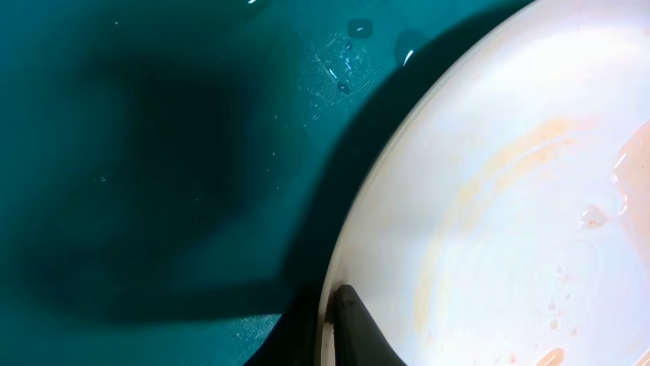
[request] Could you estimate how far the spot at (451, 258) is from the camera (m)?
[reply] approximately 0.103 m
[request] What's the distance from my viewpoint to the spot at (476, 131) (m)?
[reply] approximately 0.095 m
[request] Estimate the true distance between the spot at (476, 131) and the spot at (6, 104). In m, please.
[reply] approximately 0.115 m
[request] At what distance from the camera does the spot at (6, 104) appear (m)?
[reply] approximately 0.071 m
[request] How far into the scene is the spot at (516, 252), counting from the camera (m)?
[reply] approximately 0.109 m
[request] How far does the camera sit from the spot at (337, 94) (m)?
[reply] approximately 0.085 m
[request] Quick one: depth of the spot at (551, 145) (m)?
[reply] approximately 0.102 m
